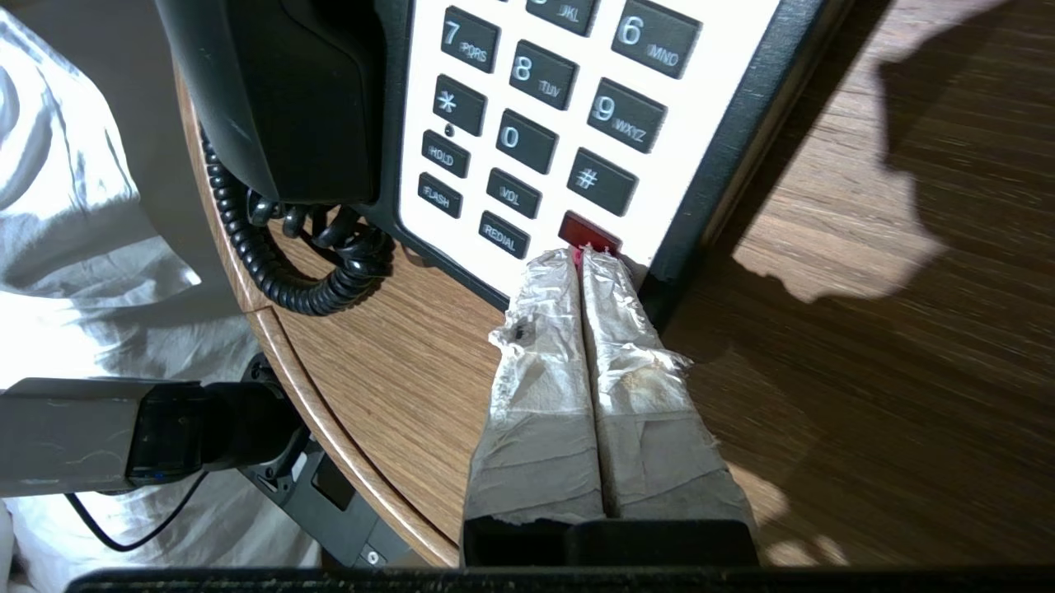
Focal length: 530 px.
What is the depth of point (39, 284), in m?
0.470
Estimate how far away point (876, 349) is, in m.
0.128
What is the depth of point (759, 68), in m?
0.087
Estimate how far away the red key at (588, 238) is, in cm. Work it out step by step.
Actual size ≈ 1.5 cm
Edges: (562, 222), (617, 256)
Apparent size = √((617 − 562)² + (256 − 222)²) = 65 px
Distance from the camera = focal length × actual size / apparent size = 530 × 1.5 / 65 = 12.2 cm
